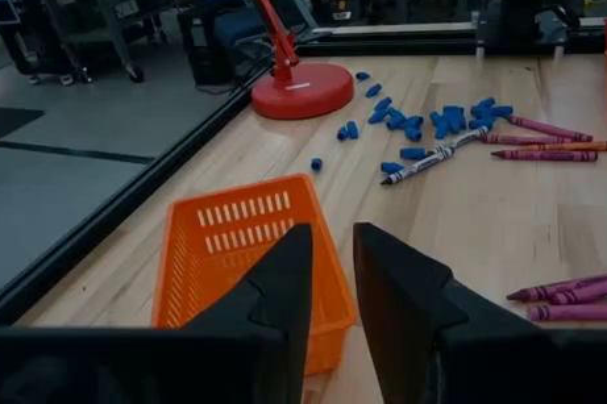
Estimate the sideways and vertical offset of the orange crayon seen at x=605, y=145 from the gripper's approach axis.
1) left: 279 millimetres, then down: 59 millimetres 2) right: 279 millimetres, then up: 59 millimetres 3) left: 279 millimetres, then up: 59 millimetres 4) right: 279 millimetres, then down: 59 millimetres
4
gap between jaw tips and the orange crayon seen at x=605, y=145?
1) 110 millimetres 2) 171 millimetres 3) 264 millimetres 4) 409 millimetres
4
